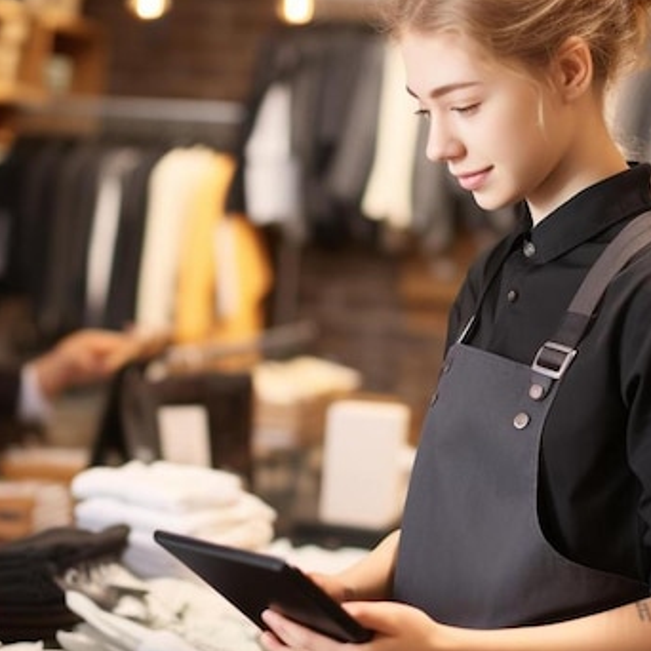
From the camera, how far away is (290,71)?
289 inches

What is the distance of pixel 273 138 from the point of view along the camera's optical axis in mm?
7345

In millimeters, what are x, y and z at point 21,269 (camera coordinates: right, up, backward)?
(-1251, 231, -7411)

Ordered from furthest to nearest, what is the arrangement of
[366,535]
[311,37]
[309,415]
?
[311,37] → [309,415] → [366,535]

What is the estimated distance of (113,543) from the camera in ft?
8.80

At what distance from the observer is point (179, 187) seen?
7.38 metres

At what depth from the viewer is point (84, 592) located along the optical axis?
249cm

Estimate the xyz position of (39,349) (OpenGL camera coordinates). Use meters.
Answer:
(-1.25, -0.10, -7.82)

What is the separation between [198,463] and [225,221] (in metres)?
3.90

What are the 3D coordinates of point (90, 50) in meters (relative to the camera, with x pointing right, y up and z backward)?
(-1.16, 1.35, -8.89)

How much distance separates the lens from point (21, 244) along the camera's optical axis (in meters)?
7.42

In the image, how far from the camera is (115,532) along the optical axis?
271 cm

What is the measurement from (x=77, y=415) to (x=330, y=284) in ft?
5.30

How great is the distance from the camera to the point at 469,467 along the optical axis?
1823 millimetres

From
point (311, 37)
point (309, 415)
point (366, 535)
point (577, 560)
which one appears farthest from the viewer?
point (311, 37)

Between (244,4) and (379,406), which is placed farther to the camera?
(244,4)

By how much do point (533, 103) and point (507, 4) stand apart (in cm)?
10

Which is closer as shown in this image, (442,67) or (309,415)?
(442,67)

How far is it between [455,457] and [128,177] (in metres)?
5.66

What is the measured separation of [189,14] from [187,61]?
0.23 m

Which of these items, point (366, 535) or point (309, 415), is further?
point (309, 415)

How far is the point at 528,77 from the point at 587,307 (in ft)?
0.75

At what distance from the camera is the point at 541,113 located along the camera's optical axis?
176 cm
